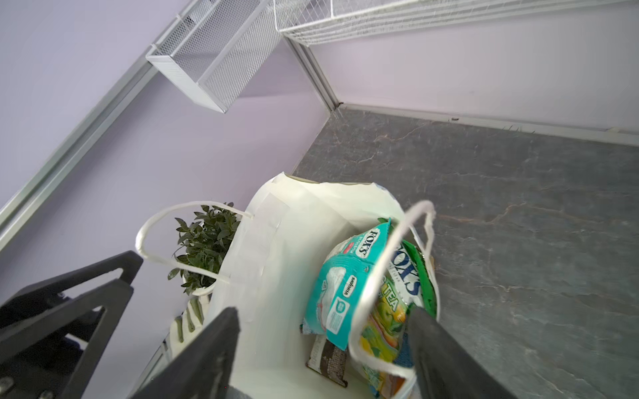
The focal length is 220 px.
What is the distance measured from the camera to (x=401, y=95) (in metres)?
0.546

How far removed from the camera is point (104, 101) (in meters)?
0.383

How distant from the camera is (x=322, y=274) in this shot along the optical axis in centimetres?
30.4

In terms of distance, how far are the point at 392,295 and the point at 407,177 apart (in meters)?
0.296

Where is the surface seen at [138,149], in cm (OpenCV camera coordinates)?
(-37.4, -8.1, 45.2)

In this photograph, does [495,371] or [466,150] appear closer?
[495,371]

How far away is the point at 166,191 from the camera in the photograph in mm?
509

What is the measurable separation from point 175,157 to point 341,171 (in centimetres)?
38.6

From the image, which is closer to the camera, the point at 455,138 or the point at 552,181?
the point at 552,181

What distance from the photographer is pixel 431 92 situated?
48.9 cm

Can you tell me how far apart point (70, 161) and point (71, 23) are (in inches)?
7.87

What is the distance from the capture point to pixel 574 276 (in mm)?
286

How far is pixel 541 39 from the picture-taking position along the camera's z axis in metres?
0.312

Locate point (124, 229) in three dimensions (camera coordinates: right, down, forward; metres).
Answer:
(-0.426, 0.075, 0.479)

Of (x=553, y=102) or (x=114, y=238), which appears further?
(x=114, y=238)

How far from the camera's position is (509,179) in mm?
372

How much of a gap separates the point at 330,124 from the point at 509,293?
54.2 centimetres
